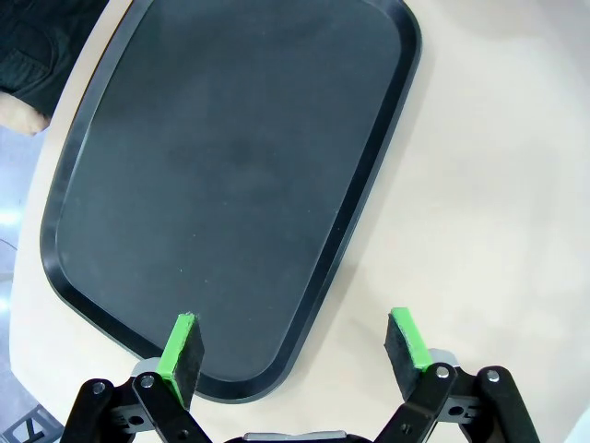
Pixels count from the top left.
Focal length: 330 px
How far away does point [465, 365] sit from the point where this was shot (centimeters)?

21 centimeters

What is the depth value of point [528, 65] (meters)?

0.20 meters

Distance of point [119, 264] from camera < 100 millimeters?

no

